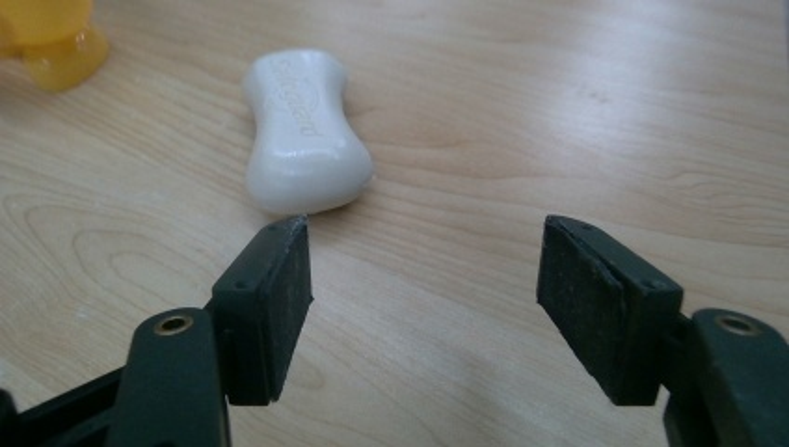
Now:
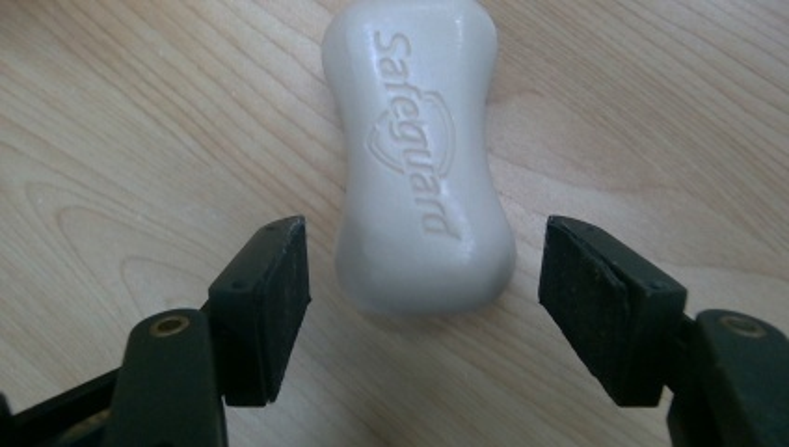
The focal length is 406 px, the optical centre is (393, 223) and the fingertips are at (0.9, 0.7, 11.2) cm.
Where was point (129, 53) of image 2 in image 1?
[110, 119]
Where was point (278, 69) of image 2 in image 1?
[214, 116]
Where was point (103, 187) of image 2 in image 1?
[71, 190]
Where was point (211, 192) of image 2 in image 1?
[158, 183]
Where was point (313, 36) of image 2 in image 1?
[239, 99]
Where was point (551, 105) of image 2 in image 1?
[392, 113]
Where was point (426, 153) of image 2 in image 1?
[301, 103]
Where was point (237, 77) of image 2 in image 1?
[185, 122]
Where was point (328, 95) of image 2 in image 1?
[248, 124]
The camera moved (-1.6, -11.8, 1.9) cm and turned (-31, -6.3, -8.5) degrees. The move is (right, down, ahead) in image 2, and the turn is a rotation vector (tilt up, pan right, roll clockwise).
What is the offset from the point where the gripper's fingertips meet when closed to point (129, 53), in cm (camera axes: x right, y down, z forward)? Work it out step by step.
Same point in image 1: (110, 119)
Lens distortion: small
Without the rotation = (110, 119) rotated by (31, 6.3, 8.5) degrees = (120, -223)
Shift in y = -223 − 53 = -276 px
Pixels from centre = -223 − 223 = -446 px
Depth = (focal length × move down − pixels from centre × move ahead) ÷ shift = (406 × (-11.8) − (-446) × 1.9) ÷ (-276) = (-4790.8 − (-847.4)) ÷ (-276) = -3943.4 ÷ (-276) = 14.3 cm
Right of the camera ≈ -9.4 cm
Down from the camera ≈ -6.1 cm
From the fingertips = (right, down, depth) − fingertips = (-9.4, -6.1, 14.3) − (0.9, 0.7, 11.2) = (-10.3, -6.8, 3.1) cm
Between the fingers? no
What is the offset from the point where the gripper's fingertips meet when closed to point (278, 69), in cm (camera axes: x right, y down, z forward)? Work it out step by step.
Same point in image 1: (214, 116)
Lens distortion: small
Without the rotation = (214, 116) rotated by (31, 6.3, 8.5) degrees = (250, -215)
Shift in y = -215 − 69 = -284 px
Pixels from centre = -215 − 223 = -438 px
Depth = (focal length × move down − pixels from centre × move ahead) ÷ shift = (406 × (-11.8) − (-438) × 1.9) ÷ (-284) = (-4790.8 − (-832.2)) ÷ (-284) = -3958.6 ÷ (-284) = 13.9 cm
Right of the camera = (x − centre x) × depth ÷ focal length = (278 − 393) × 13.9 ÷ 406 = -3.9 cm
Down from the camera = (y − centre y) × depth ÷ focal length = (69 − 223) × 13.9 ÷ 406 = -5.3 cm
From the fingertips = (right, down, depth) − fingertips = (-3.9, -5.3, 13.9) − (0.9, 0.7, 11.2) = (-4.8, -6.0, 2.7) cm
Between the fingers? no
